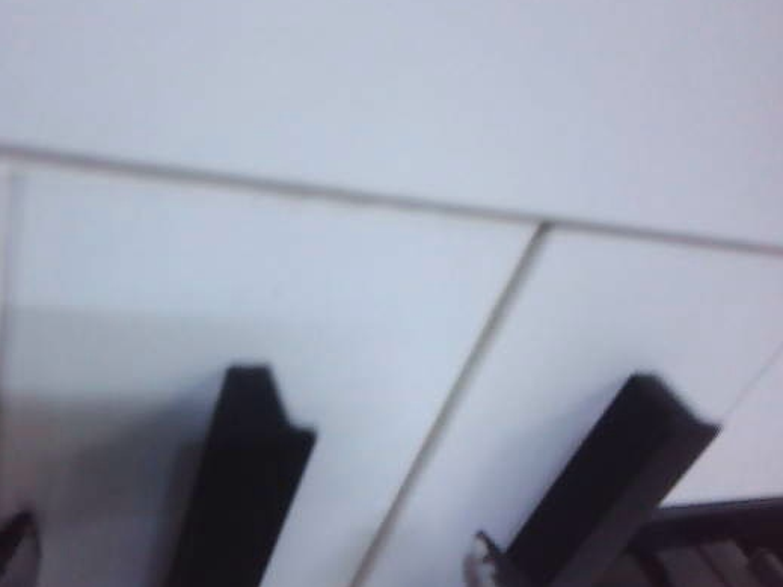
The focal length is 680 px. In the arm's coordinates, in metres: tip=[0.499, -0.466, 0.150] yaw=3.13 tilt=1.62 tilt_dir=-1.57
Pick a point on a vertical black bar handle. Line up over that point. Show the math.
Vertical black bar handle: at (242, 495)
Where the gripper would land: (247, 545)
Error right in the picture ~ -0.002 m
Error up in the picture ~ 0.002 m
Picture right, in the arm's axes = (cos(yaw), sin(yaw)) = (cos(3.13), sin(3.13)) = (-1.000, 0.012)
Picture up, in the arm's axes = (-sin(yaw), cos(yaw)) = (-0.012, -1.000)
Move = error right * picture right + error up * picture up = -0.002 * (-1.000, 0.012) + 0.002 * (-0.012, -1.000) = (0.002, -0.002) m
New position = tip + move = (0.499, -0.466) + (0.002, -0.002) = (0.501, -0.468) m
Length of the move = sqrt(0.002**2 + (-0.002)**2) = 0.003 m
Lined up to begin with (within 0.02 m)? 0.003 < 0.02, so yes
